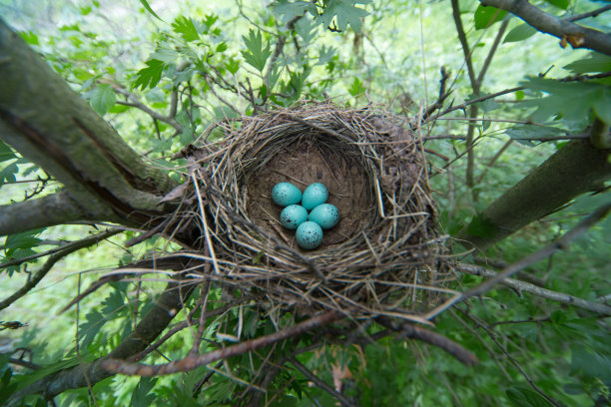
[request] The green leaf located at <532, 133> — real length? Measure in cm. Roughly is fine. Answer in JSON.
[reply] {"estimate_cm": 5}
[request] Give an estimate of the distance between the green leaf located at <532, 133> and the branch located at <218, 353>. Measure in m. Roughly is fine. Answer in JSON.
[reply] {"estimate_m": 0.29}
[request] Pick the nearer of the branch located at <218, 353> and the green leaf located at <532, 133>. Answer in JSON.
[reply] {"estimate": "branch"}
